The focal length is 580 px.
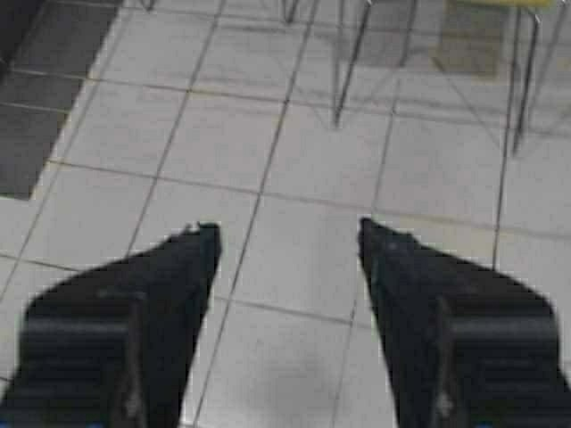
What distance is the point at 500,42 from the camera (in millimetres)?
1518

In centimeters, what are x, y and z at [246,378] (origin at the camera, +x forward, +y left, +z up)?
(122.4, 13.7, -37.5)

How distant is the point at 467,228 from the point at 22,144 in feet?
3.839

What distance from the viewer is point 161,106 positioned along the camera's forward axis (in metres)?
1.561

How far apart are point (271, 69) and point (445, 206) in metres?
0.601

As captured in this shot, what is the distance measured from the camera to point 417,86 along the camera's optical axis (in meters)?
1.493

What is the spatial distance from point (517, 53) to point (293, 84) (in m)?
0.586

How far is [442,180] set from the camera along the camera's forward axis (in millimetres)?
1372

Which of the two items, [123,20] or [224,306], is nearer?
[224,306]

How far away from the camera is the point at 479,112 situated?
1.436 m

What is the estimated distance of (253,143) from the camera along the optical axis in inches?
58.26

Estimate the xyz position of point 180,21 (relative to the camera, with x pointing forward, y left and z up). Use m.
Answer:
(1.684, 0.380, 0.521)

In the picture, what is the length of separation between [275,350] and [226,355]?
0.351 ft

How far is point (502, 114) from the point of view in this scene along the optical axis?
4.671 feet

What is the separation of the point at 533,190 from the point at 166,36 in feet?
3.546

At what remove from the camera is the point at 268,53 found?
5.238 ft

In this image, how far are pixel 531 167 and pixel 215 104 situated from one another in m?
0.810

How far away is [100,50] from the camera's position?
1.674m

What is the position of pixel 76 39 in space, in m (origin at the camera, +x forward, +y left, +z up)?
(1.697, 0.689, 0.473)
